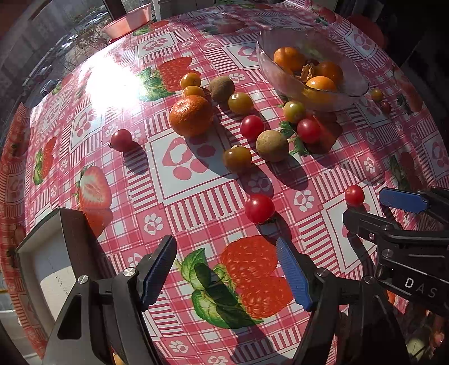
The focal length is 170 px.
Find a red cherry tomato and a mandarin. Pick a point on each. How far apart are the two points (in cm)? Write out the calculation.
Red cherry tomato: pixel (259, 207), depth ≈ 12.1 cm
Mandarin: pixel (190, 117), depth ≈ 12.5 cm
Difference across the image ≈ 8.6 cm
Depth difference = 12.5 - 12.1 = 0.4 cm
Straight-line distance = √(difference across the image² + depth difference²) = √(8.6² + 0.4²) = 8.6 cm
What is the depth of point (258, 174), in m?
0.145
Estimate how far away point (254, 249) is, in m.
0.133
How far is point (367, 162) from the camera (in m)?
0.142
